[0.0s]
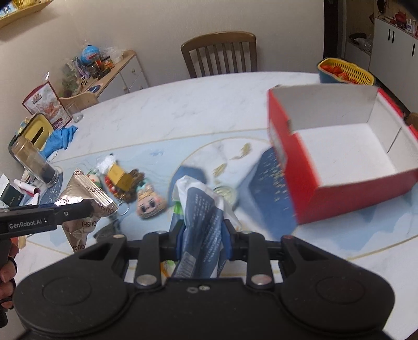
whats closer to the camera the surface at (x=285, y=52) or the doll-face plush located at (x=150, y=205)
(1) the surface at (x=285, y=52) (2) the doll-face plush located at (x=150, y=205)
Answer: 2
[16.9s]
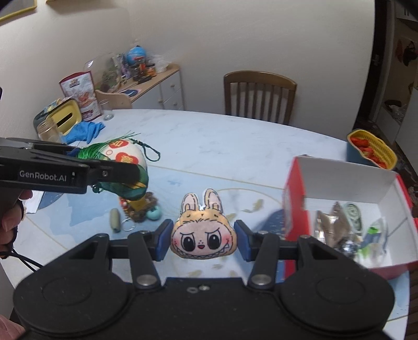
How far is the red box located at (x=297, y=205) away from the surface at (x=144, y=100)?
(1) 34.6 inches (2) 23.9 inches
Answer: 1
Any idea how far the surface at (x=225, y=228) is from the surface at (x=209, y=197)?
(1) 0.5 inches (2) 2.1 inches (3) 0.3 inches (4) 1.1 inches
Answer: 4
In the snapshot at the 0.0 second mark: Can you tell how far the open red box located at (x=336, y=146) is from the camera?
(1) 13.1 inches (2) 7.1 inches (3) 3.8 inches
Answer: 1
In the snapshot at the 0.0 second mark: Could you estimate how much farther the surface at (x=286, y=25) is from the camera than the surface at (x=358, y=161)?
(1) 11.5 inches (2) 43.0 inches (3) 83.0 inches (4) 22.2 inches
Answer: 4
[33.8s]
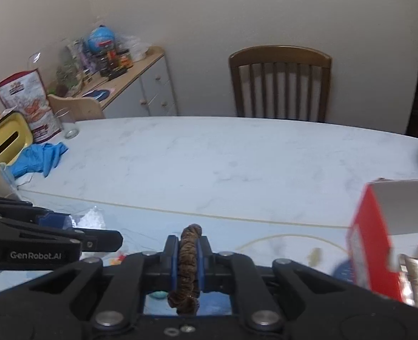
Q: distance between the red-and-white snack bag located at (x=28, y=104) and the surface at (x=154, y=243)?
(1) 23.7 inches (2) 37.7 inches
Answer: 1
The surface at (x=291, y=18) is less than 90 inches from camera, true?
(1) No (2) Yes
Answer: 2
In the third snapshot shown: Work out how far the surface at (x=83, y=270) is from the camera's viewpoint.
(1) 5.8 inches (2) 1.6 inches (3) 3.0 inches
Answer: 3
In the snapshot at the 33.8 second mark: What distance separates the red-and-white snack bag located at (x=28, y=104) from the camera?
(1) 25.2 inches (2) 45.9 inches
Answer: 1
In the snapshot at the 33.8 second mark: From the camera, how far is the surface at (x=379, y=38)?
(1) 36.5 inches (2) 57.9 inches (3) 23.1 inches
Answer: 1
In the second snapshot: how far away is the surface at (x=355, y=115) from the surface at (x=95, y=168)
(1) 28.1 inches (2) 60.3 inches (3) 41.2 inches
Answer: 2
